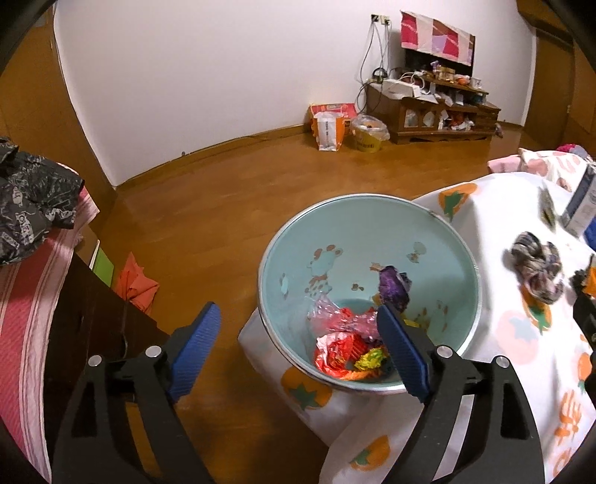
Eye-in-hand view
1. the depth at the yellow scrap at <373, 357>? Use centimeters.
The distance from the camera to the yellow scrap at <373, 357> is 29.7 centimetres.
2. Please tell me the depth of the light blue bin at <335, 223> as seen from the camera. Use centimeters.
The light blue bin at <335, 223> lies at roughly 29.3 centimetres from the camera.
3. How far apart, point to point, are the cluttered TV stand at <428, 112> and the purple wrapper at <393, 285>? Use centimeters.
The cluttered TV stand at <428, 112> and the purple wrapper at <393, 285> are 178.8 centimetres apart.
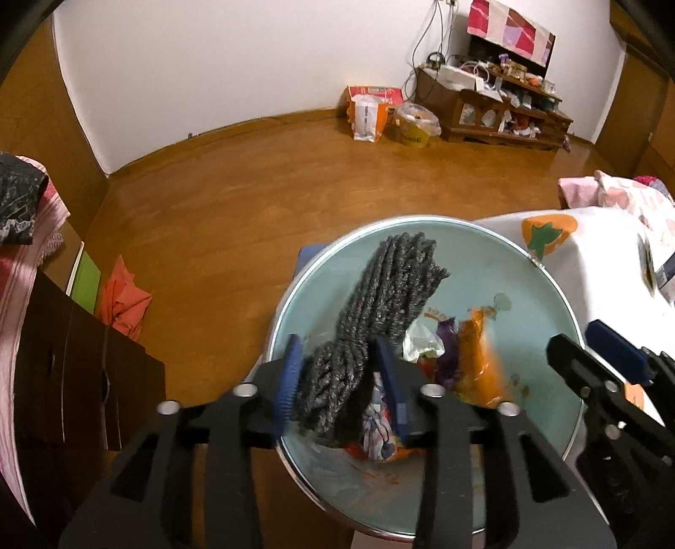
4. the depth at the spot at <212, 163>? Use centimeters.
The distance from the camera to the spot at <212, 163> is 131.5 centimetres.
5. Please tell me the depth of the spot at <276, 459> as seen from the camera. Use centimeters.
The spot at <276, 459> lies at roughly 57.7 centimetres from the camera.
6. How far apart, point to point, are the pale teal enamel basin at <485, 237> and the low shelf at <498, 114>? Use centimeters.
The pale teal enamel basin at <485, 237> and the low shelf at <498, 114> are 182.8 centimetres apart.
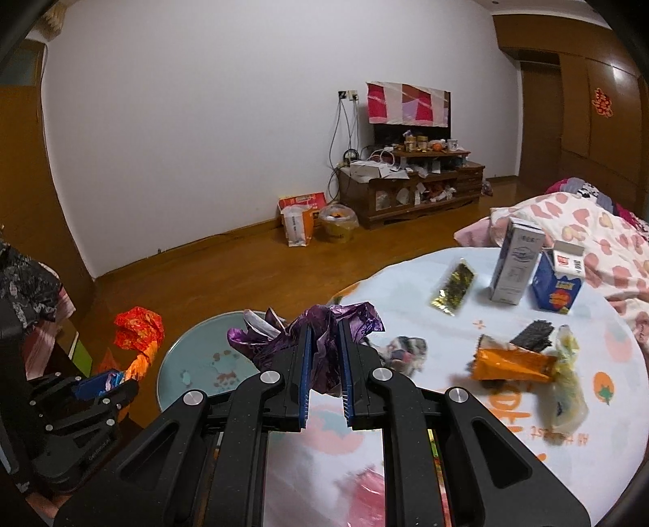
7. the depth at the orange packet at <511, 360>? Use centimeters.
The distance from the camera to the orange packet at <511, 360> is 19.9 centimetres.
8. Please tell me the depth of the spot at <118, 289> as seen from the camera. Use centimeters.
The spot at <118, 289> lies at roughly 152.9 centimetres from the camera.
9. How far apart, point to point, are the basin at <194, 356> and the orange packet at <511, 360>? Use centimeters.
The basin at <194, 356> and the orange packet at <511, 360> are 44.8 centimetres apart.
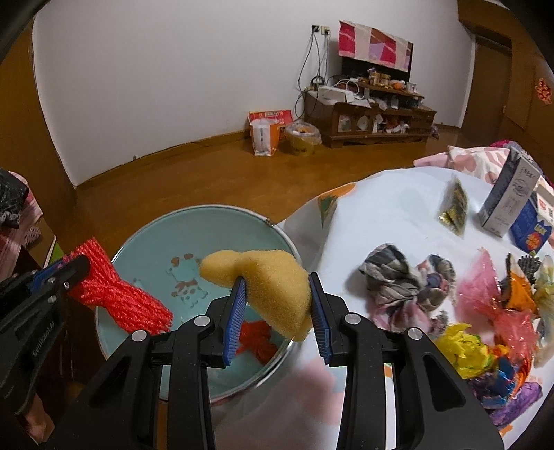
10. the depth at the dark packet at <455, 204>? Use centimeters.
The distance from the camera to the dark packet at <455, 204> is 20.3 centimetres.
11. Please tell me the depth of the yellow sponge at <267, 277> as seen from the camera. Use centimeters.
The yellow sponge at <267, 277> lies at roughly 10.7 centimetres from the camera.
12. How far apart, point to point, are the yellow sponge at <267, 277> and the white printed cloth at <381, 215>? Use centimeters.
The yellow sponge at <267, 277> and the white printed cloth at <381, 215> are 17.1 centimetres apart.
